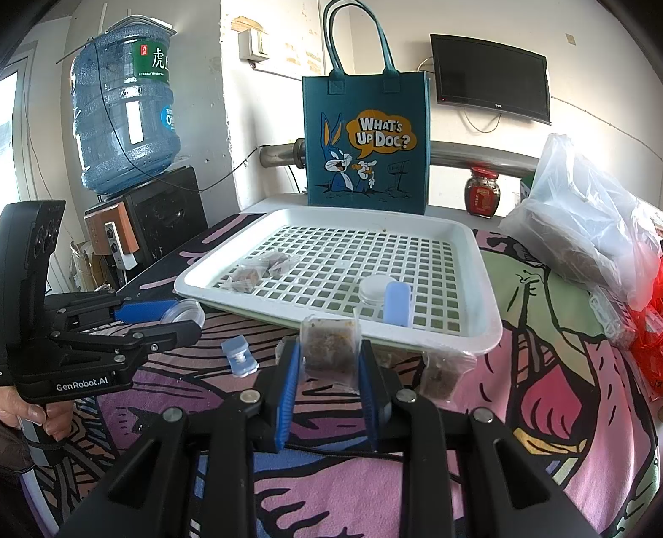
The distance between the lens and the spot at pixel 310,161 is 21in.
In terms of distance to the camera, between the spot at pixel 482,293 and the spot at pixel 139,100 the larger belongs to the spot at pixel 139,100.
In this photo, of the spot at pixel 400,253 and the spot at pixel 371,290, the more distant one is the spot at pixel 400,253.
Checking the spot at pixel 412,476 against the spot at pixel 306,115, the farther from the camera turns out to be the spot at pixel 306,115.
